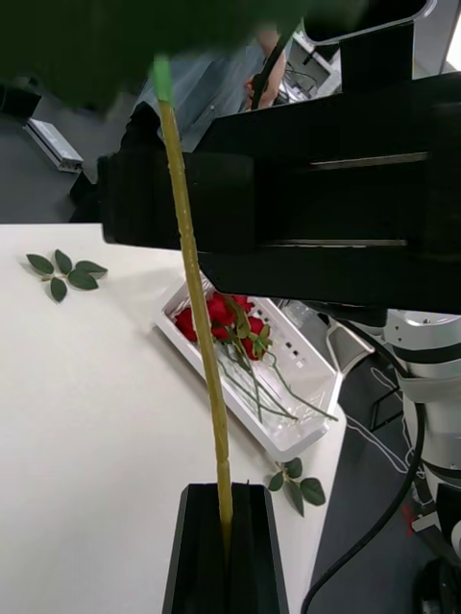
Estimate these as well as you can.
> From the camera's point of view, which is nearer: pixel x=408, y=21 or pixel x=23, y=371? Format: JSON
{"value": "pixel x=408, y=21"}
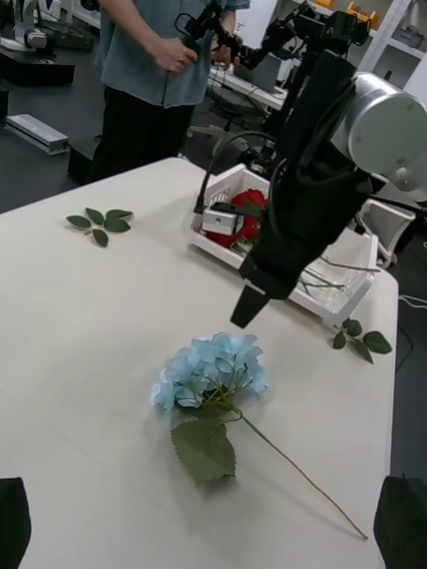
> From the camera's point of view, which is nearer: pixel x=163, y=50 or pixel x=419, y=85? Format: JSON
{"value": "pixel x=163, y=50"}
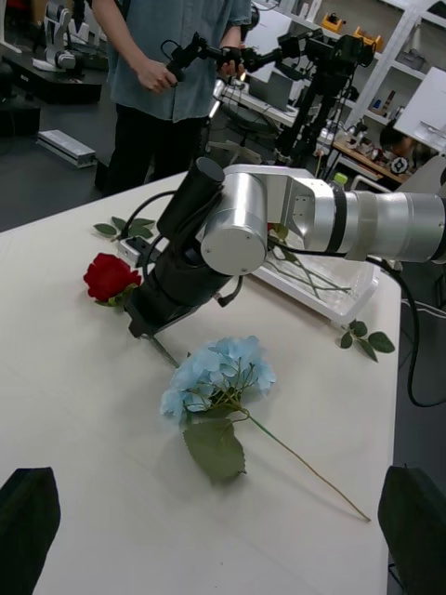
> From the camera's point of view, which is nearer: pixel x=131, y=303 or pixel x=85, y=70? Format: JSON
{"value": "pixel x=131, y=303"}
